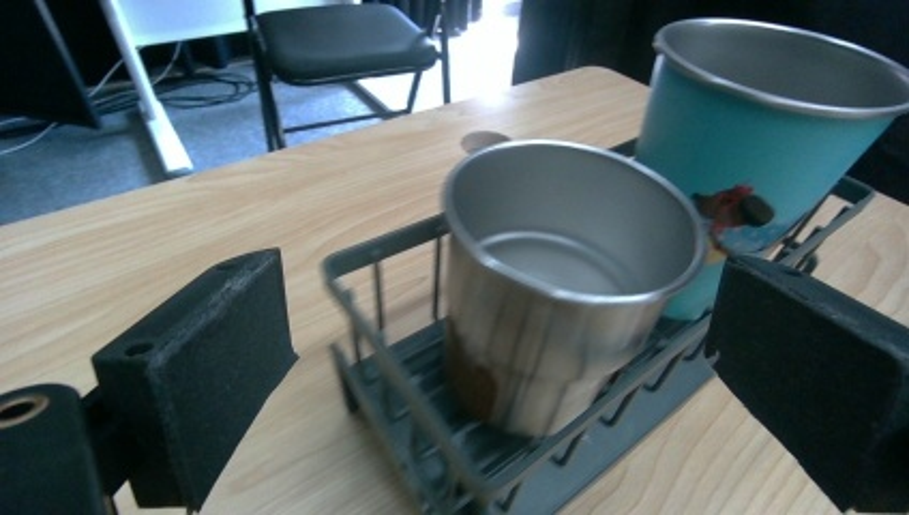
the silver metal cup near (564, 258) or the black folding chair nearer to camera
silver metal cup

